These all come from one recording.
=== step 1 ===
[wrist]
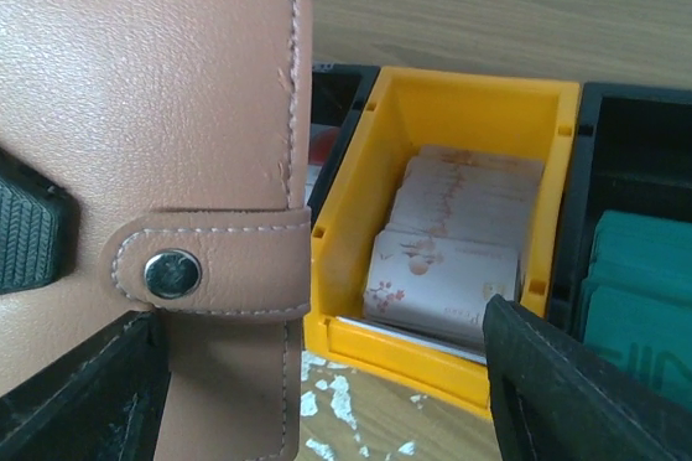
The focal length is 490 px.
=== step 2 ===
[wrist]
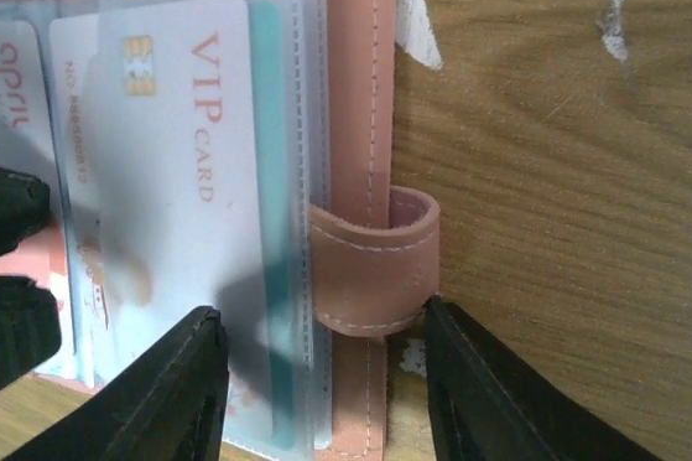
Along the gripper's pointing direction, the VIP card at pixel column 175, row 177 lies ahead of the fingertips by 13 mm.
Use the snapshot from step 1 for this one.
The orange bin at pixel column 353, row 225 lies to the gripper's right.
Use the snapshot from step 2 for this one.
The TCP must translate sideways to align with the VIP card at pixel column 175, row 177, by 30 mm left.
